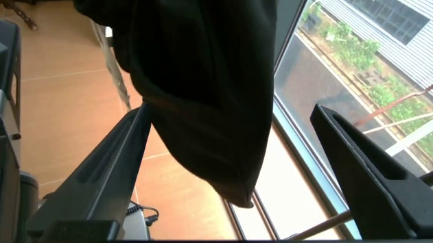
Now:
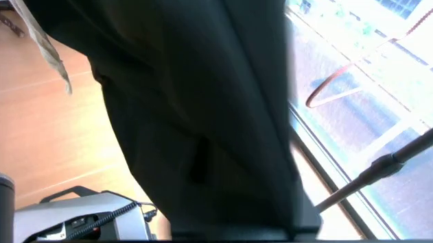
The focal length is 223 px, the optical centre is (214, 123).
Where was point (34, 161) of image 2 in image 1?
[40, 155]
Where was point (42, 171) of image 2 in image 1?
[48, 165]
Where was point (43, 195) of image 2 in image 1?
[48, 189]
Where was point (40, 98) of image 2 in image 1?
[47, 92]
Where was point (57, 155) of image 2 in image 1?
[63, 151]
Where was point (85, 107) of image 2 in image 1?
[91, 105]
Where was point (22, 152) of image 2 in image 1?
[29, 145]
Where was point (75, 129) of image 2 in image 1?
[81, 125]
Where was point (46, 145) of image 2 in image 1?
[52, 140]
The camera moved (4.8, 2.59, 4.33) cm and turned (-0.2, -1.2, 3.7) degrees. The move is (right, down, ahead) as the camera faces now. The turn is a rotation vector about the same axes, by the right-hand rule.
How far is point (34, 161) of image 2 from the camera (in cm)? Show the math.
Same point in image 1: (40, 155)
Lens distortion: small
Corrected for the turn = (40, 155) rotated by (0.2, 1.2, -3.7) degrees = (50, 165)
Shift in x = 50 − 34 = 16 px
Pixels from centre = 50 − 214 = -164 px
Depth = (focal length × move right − pixels from centre × move ahead) ÷ shift = (223 × 4.8 − (-164) × 4.33) ÷ 16 = (1070.4 − (-710.12)) ÷ 16 = 1780.52 ÷ 16 = 111.3 cm
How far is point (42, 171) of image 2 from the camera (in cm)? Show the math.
Same point in image 1: (48, 165)
Lens distortion: small
Corrected for the turn = (48, 165) rotated by (0.2, 1.2, -3.7) degrees = (58, 174)
Shift in x = 58 − 42 = 16 px
Pixels from centre = 58 − 214 = -156 px
Depth = (focal length × move right − pixels from centre × move ahead) ÷ shift = (223 × 4.8 − (-156) × 4.33) ÷ 16 = (1070.4 − (-675.48)) ÷ 16 = 1745.88 ÷ 16 = 109.1 cm
